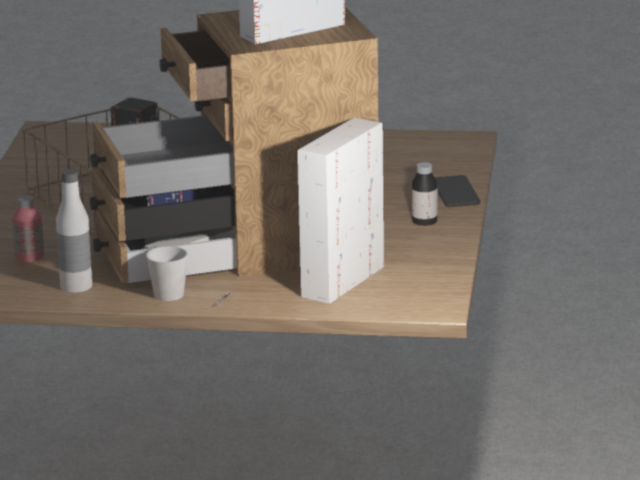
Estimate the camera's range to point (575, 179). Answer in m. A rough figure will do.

Its depth is about 7.2 m.

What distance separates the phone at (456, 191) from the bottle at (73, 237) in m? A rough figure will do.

Just about 0.9 m.

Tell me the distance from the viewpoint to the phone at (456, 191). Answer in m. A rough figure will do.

5.4 m or so.

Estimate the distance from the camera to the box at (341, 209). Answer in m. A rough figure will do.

The depth is 4.9 m.

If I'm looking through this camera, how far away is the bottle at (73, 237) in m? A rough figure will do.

Maybe 4.9 m.

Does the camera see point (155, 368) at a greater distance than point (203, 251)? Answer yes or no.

yes

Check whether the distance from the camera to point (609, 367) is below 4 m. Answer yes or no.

no

